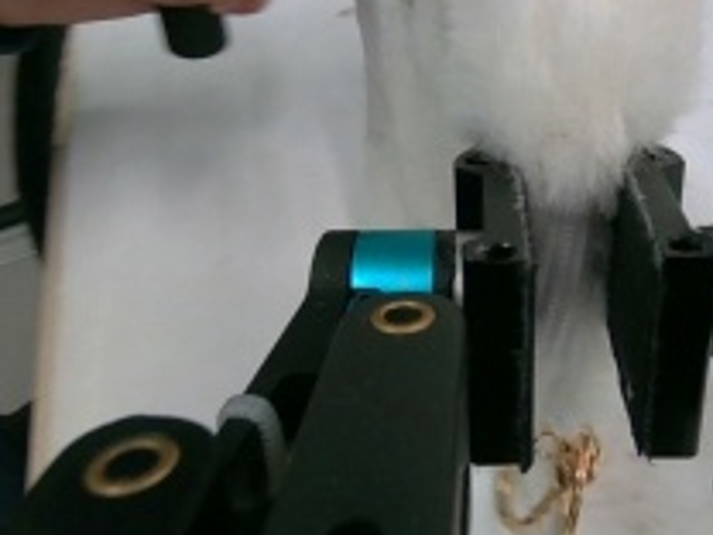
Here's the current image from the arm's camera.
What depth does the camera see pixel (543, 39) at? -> Its depth is about 10.3 cm.
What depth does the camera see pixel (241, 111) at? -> Its depth is about 34.7 cm.
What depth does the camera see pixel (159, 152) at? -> Its depth is about 34.2 cm.
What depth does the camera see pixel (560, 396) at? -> Its depth is about 12.0 cm.
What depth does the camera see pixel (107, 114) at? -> Its depth is about 37.7 cm.
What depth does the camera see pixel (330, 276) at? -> Its depth is about 9.3 cm.
